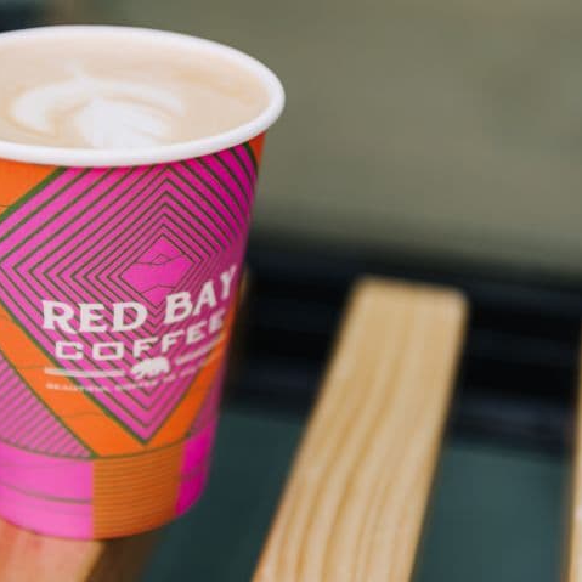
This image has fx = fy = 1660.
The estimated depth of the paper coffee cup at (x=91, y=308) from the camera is 0.370 meters.
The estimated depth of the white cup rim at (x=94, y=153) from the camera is 0.348 meters.
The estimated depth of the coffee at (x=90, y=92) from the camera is 0.396 meters.
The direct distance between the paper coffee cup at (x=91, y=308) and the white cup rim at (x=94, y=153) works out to 0.039 meters.
